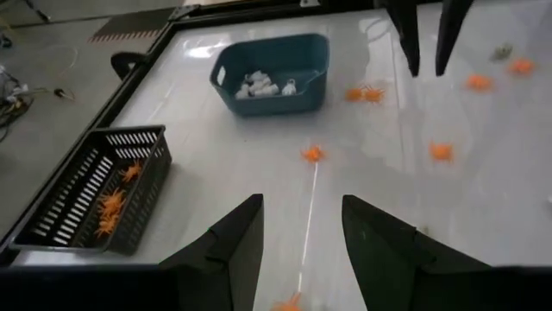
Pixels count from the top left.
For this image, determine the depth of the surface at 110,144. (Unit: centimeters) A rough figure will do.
36 cm

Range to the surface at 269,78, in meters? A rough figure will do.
0.42 m

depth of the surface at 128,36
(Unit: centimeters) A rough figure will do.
265 cm

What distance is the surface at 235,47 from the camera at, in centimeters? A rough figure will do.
40 cm

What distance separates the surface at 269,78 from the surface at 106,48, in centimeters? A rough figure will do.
284 cm

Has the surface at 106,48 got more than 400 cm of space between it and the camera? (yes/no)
no

